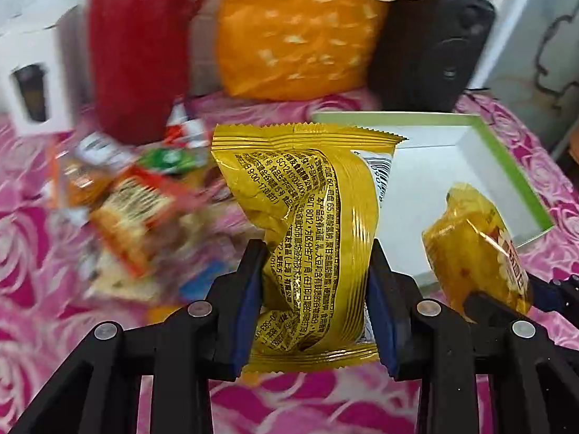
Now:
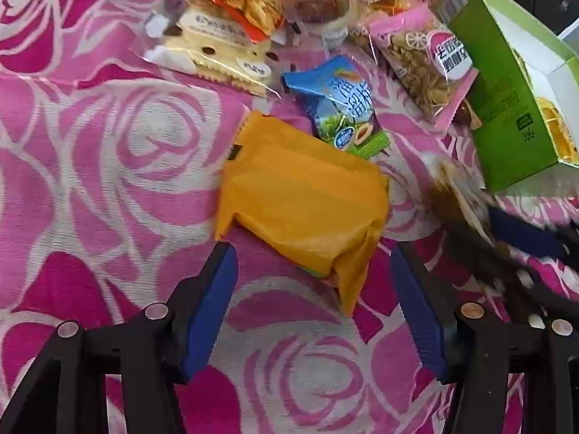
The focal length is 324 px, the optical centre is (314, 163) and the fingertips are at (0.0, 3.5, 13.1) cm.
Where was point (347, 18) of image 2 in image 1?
[191, 239]
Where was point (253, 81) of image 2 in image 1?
[146, 300]
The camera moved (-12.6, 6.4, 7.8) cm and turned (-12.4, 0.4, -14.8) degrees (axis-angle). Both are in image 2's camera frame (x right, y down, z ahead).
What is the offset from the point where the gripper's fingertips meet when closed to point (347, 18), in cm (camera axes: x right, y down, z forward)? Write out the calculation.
In image 1: (191, 239)
Lens distortion: too large to triangulate
Estimated depth ≈ 16.8 cm
Right of the camera ≈ 1.9 cm
Down from the camera ≈ -8.2 cm
From the fingertips = (right, down, depth) - fingertips = (1.9, -8.2, 16.8) - (0.0, 3.5, 13.1) = (1.9, -11.7, 3.7) cm
Would closing now pinch that exact spot? no
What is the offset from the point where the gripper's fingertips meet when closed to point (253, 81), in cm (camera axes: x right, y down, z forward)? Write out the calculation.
In image 1: (146, 300)
Lens distortion: too large to triangulate
Estimated depth ≈ 16.0 cm
Right of the camera ≈ -3.1 cm
Down from the camera ≈ -4.2 cm
From the fingertips = (right, down, depth) - fingertips = (-3.1, -4.2, 16.0) - (0.0, 3.5, 13.1) = (-3.1, -7.7, 2.9) cm
Would closing now pinch that exact spot? no
